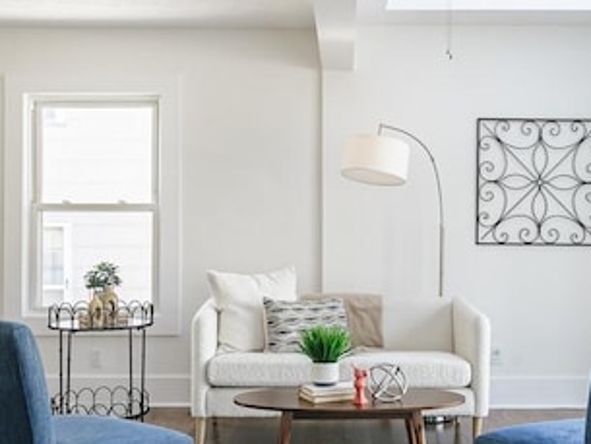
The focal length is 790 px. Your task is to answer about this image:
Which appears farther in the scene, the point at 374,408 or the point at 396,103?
the point at 396,103

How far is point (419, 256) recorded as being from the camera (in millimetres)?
5173

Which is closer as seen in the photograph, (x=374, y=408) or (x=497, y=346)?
(x=374, y=408)

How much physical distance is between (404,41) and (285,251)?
5.24ft

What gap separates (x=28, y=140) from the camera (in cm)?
544

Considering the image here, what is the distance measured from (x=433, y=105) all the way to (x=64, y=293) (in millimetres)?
2806

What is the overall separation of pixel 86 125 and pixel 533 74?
305 cm

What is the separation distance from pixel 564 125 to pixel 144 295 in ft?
9.96

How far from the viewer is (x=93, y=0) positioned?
4735mm

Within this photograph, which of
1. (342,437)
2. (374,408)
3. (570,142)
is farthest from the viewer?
(570,142)

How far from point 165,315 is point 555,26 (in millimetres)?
3213

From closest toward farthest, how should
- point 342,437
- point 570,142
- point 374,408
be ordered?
point 374,408 → point 342,437 → point 570,142

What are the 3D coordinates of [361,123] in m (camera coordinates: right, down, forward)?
(0.44, -0.66, 5.21)

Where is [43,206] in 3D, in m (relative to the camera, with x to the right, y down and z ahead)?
(-1.70, -0.10, 5.45)

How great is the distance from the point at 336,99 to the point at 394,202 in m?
0.79

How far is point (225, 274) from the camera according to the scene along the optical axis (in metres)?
4.74

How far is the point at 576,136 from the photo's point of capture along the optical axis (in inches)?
201

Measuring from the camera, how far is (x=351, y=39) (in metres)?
4.48

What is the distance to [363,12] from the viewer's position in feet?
16.2

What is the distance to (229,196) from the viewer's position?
529 cm

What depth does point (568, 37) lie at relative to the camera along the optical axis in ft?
16.9

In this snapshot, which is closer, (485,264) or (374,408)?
(374,408)

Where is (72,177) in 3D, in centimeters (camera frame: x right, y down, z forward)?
(-152, -30, 548)
